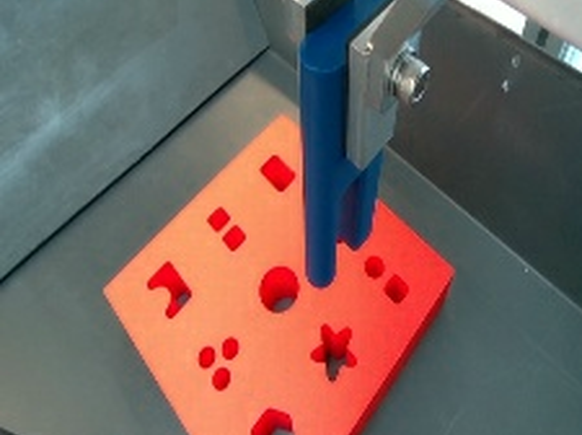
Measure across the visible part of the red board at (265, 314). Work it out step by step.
Actual size ≈ 23.0 cm
Edge pixels: (172, 221), (365, 415)
Apparent size = √((365 - 172)² + (415 - 221)²) = 274 px
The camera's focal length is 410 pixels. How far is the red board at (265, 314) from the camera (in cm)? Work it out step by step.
Distance = focal length × actual size / apparent size = 410 × 23.0 / 274 = 34.4 cm
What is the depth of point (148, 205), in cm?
47.2
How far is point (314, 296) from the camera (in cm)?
35.8
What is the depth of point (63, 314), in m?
0.414
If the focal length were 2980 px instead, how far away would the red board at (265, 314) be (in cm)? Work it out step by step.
Distance = focal length × actual size / apparent size = 2980 × 23.0 / 274 = 250.1 cm
